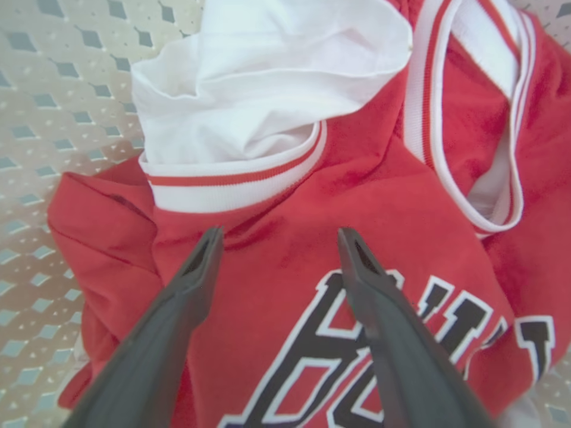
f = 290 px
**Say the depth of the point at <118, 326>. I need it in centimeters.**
About 9.9 centimeters from the camera.

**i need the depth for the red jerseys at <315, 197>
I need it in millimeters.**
112 millimeters from the camera.

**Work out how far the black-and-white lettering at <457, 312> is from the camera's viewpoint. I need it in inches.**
Roughly 3.6 inches.

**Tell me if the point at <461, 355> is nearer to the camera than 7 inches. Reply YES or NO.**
YES

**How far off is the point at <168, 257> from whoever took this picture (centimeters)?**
10.9 centimeters or so.

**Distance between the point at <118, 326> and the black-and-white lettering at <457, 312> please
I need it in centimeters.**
Approximately 11.8 centimeters.

